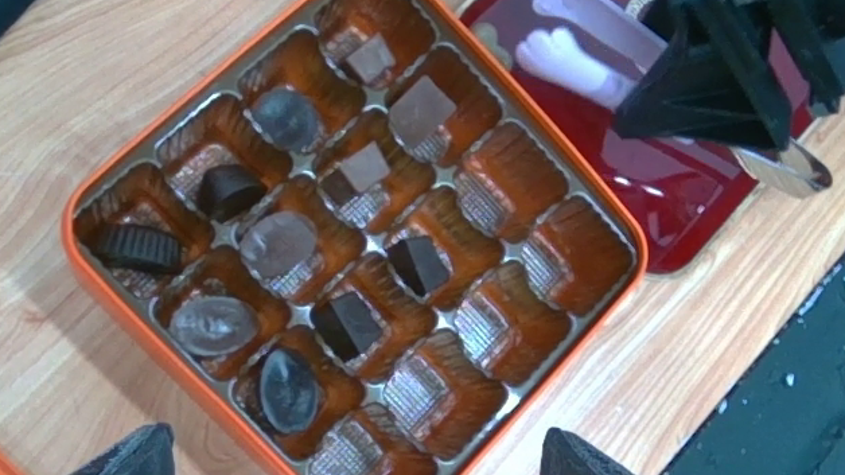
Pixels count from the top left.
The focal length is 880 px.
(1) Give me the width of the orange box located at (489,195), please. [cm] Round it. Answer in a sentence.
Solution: The real-world width of the orange box located at (489,195) is close to 19 centimeters.
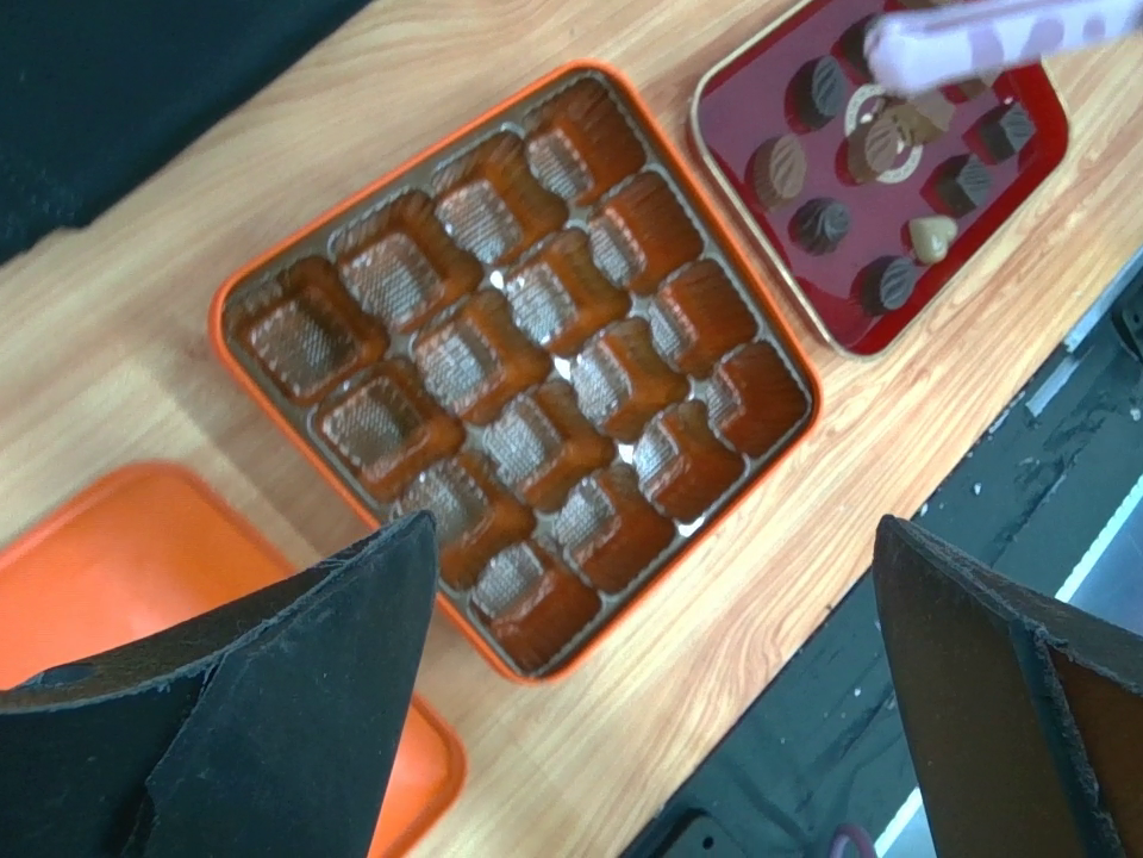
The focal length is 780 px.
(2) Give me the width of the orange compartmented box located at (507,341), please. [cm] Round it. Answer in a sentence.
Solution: The real-world width of the orange compartmented box located at (507,341) is close to 18 centimeters.
